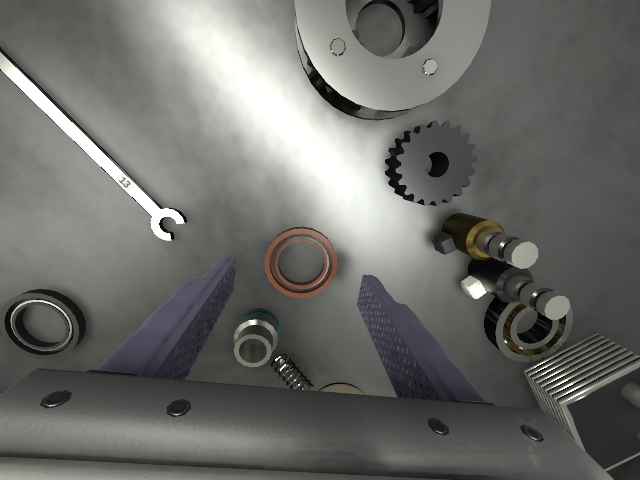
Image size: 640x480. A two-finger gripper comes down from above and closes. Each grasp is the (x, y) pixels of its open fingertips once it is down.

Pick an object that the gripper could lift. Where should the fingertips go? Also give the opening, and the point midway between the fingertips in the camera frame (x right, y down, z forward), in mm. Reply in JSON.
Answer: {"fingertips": [[225, 322], [290, 335]], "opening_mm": 57, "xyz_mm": [-53, 76, 250]}

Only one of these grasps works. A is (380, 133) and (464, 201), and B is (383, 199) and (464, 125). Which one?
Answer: B

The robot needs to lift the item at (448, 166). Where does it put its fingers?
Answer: [[374, 186], [474, 143]]

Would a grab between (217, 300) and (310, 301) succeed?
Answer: No

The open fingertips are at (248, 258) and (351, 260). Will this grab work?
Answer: Yes

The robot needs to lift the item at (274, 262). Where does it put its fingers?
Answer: [[252, 262], [347, 260]]

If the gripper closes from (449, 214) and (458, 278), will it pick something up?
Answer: No

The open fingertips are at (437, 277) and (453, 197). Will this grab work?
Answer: No

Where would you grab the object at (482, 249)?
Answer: [[480, 270], [486, 214]]

